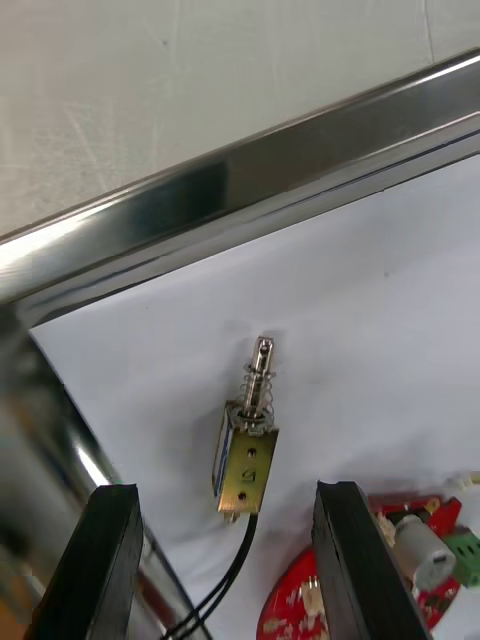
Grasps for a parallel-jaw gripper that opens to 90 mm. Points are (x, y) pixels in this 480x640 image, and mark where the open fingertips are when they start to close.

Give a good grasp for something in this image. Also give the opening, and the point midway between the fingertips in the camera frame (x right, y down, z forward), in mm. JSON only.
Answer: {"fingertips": [[188, 409], [304, 420]], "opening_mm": 37, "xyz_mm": [5, 32, 120]}

